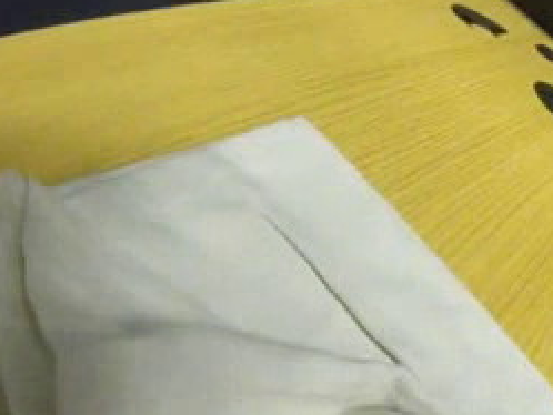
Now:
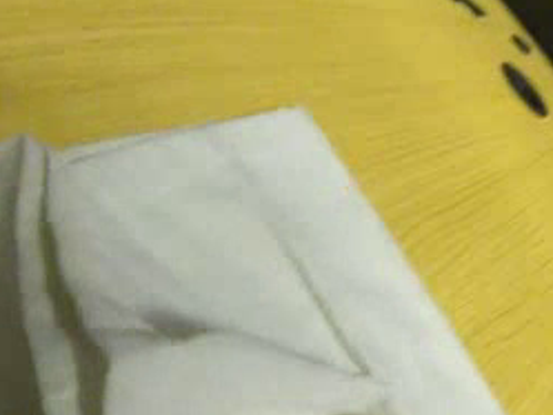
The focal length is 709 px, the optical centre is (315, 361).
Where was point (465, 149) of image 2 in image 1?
[513, 178]
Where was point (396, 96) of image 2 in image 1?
[432, 131]
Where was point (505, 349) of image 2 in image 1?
out of view
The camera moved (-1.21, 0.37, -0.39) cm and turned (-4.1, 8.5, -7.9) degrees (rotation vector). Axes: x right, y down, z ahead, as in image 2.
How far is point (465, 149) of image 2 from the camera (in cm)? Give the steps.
In image 1: (513, 178)
Lens distortion: too large to triangulate
Depth by eye ≈ 34.5 cm
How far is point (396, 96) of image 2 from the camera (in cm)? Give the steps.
In image 1: (432, 131)
Lens distortion: too large to triangulate
Depth by eye ≈ 31.9 cm
